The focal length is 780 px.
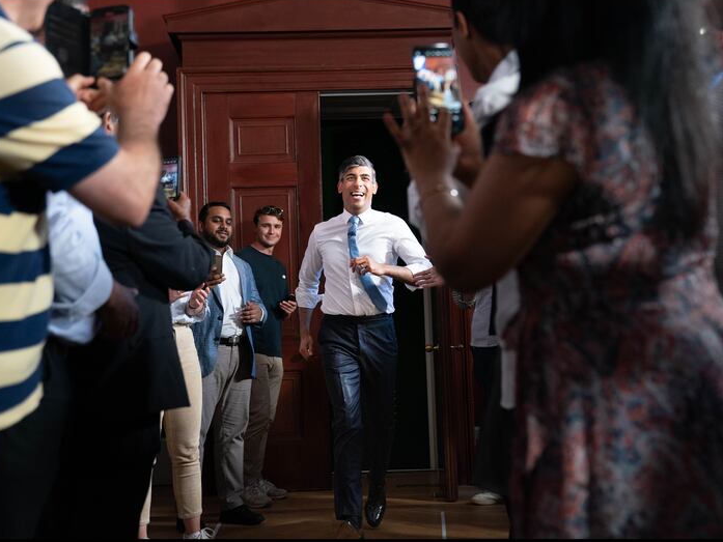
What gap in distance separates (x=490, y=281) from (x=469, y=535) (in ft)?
8.39

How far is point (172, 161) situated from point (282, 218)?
57.4 inches

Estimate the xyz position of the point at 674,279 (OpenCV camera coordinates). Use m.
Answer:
(0.40, 0.01, 1.02)

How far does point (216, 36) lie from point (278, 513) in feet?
8.50

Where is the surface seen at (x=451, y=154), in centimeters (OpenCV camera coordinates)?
(14, -18, 118)

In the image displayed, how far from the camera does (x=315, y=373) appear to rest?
435cm

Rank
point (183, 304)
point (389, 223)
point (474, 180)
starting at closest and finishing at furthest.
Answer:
point (474, 180)
point (183, 304)
point (389, 223)

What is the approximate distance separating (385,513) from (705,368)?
3.07m

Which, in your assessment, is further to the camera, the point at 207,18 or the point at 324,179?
the point at 324,179

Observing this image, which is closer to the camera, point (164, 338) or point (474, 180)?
point (474, 180)

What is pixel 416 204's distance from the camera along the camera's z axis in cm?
122

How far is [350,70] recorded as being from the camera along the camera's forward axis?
14.3 ft

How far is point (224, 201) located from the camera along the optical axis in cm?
437

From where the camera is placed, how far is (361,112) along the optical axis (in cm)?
496

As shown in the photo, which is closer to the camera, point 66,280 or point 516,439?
point 516,439

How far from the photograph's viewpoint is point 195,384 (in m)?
3.05

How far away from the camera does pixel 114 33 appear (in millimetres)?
1287

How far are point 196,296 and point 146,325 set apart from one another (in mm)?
1550

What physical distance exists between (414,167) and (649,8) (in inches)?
15.2

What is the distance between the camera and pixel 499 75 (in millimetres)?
1195

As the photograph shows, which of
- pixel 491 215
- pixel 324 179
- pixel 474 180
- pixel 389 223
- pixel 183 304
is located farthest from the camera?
pixel 324 179

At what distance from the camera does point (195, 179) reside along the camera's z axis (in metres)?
4.34

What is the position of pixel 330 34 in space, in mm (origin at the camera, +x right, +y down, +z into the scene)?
(-175, -1324, 4356)
